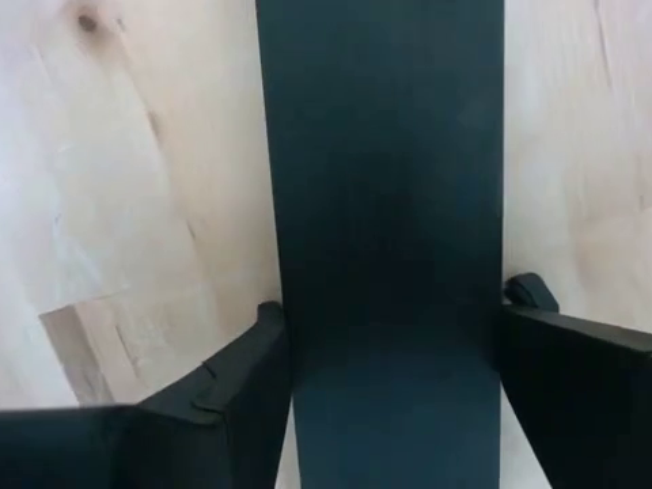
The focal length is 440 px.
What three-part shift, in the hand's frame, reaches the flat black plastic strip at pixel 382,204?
Head 0.4 centimetres left, 3.3 centimetres up and 1.2 centimetres back.
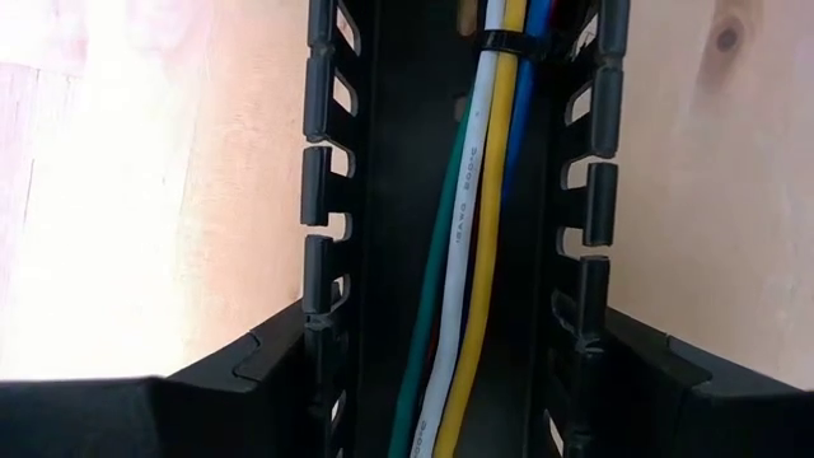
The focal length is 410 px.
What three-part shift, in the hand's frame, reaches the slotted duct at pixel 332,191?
Head 2.5 centimetres left, 3.6 centimetres up and 1.9 centimetres back.
